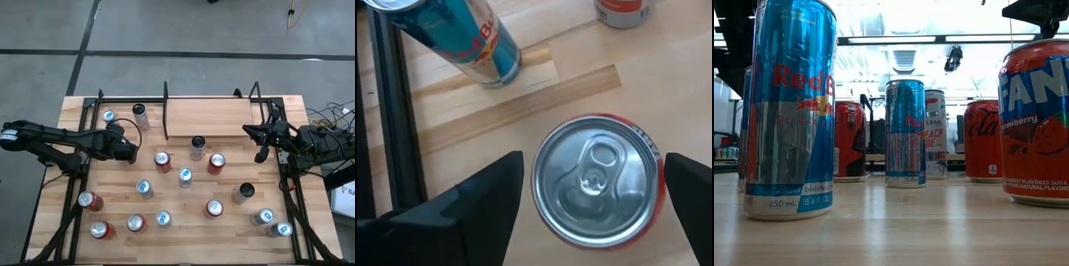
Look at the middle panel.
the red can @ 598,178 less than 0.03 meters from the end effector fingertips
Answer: Yes
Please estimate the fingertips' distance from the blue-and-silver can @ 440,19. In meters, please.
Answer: 0.118
